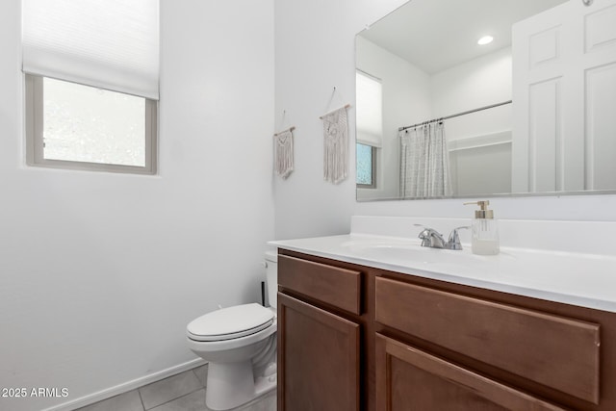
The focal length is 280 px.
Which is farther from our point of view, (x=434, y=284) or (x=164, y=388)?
(x=164, y=388)

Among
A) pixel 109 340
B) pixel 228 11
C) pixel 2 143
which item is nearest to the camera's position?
pixel 2 143

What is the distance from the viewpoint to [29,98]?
4.55 ft

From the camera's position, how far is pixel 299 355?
104 cm

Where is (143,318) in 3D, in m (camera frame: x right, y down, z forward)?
(-0.96, 0.66, 1.62)

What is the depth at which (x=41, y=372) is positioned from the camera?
1350 mm

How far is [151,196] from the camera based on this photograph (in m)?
1.65

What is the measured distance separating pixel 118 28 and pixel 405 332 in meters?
2.04

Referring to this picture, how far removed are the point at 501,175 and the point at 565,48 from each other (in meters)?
0.42

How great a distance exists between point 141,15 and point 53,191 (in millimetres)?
1100

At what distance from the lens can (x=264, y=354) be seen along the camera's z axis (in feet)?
5.47

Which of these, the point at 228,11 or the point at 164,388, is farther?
the point at 228,11

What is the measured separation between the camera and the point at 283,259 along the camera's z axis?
1.15 meters

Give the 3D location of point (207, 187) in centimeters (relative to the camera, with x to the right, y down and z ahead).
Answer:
(-67, -12, 185)

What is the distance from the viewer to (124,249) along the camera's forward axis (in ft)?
5.13

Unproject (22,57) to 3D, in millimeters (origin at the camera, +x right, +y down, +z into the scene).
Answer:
(-1368, -710, 1331)

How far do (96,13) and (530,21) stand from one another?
2022 millimetres

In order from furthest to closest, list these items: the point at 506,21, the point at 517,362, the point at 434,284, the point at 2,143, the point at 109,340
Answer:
the point at 109,340 → the point at 2,143 → the point at 506,21 → the point at 434,284 → the point at 517,362

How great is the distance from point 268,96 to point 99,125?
43.7 inches

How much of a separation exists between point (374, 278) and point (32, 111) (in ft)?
5.98

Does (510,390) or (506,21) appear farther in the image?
(506,21)

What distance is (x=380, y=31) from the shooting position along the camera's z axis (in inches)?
54.6

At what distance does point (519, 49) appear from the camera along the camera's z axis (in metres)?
0.97
